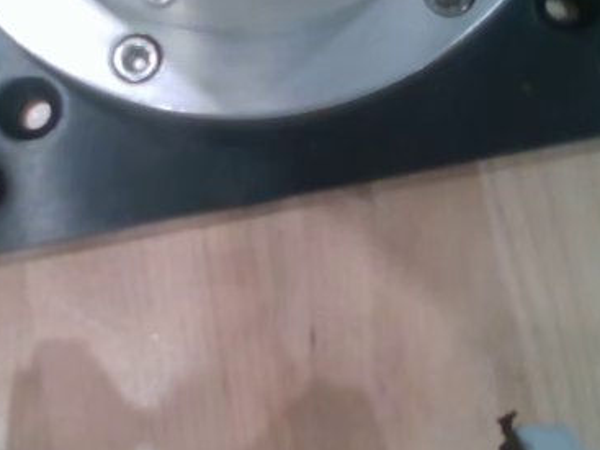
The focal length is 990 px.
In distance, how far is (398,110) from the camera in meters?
0.175

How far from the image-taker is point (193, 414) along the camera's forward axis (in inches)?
6.92

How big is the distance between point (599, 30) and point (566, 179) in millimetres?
26

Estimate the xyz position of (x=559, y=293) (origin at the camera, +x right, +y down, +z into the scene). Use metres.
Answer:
(0.045, 0.012, 0.177)

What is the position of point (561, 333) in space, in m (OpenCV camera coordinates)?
(0.045, 0.018, 0.176)

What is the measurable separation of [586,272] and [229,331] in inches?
2.46

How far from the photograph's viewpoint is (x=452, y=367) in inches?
6.93

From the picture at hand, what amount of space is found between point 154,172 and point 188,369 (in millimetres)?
35

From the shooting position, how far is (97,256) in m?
0.179

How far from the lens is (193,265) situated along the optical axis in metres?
0.178

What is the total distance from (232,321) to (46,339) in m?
0.034

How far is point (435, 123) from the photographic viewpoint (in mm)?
175

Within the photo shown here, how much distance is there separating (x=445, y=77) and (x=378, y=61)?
0.60 inches

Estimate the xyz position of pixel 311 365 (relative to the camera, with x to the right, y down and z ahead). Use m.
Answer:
(0.002, 0.025, 0.176)

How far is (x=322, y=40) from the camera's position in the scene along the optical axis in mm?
166

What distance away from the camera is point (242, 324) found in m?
0.177

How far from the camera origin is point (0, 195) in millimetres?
178

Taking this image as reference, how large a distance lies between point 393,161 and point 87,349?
0.209 feet
